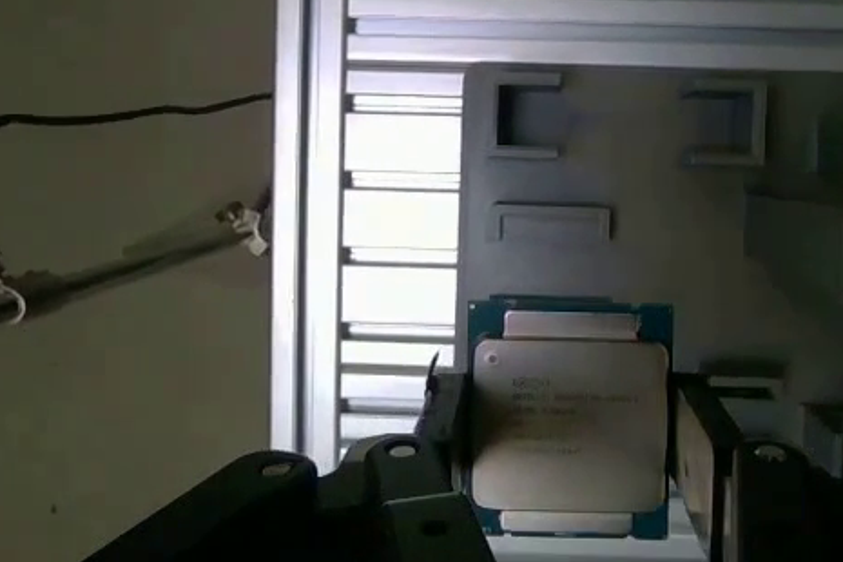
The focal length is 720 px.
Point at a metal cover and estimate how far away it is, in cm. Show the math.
Pixel: (570, 416)
Edge pixels: (474, 424), (666, 427)
Size in the image = sqrt((666 - 474)^2 + (427 - 424)^2) = 192 px
True size: about 4.2 cm
Depth = focal length * true size / size in the image = 720 * 4.2 / 192 = 15.8 cm
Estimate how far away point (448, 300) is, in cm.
37.3
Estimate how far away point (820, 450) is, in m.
0.351
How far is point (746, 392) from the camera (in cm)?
34.4
